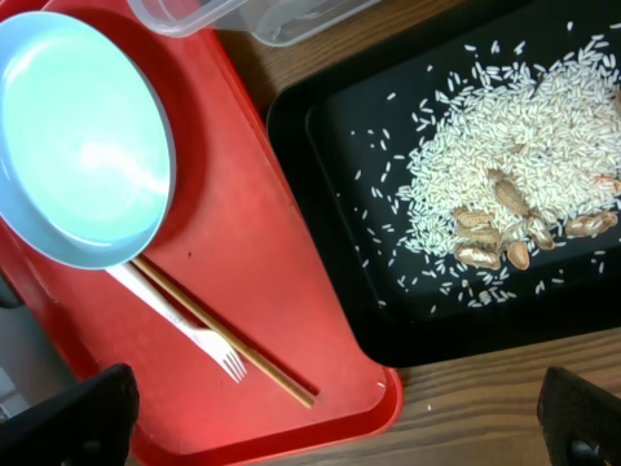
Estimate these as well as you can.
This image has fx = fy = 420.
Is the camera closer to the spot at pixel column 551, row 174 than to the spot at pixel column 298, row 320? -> yes
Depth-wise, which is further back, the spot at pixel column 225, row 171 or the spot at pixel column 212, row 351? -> the spot at pixel column 212, row 351
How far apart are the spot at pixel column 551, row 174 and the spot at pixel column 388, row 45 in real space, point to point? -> 11.9 cm
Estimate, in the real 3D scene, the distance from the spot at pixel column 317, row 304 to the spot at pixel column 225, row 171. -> 11.9 cm
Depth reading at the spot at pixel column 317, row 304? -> 31.8 cm
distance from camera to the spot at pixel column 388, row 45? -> 21.9 cm
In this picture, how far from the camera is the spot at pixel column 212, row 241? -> 33.1 cm
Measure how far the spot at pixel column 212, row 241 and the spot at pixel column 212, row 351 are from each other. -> 9.9 cm
